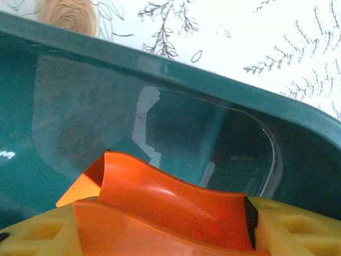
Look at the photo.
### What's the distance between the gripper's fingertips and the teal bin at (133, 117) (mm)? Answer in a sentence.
The fingertips are 64 mm from the teal bin at (133, 117).

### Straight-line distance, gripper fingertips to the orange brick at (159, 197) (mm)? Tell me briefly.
My estimate: 26 mm.

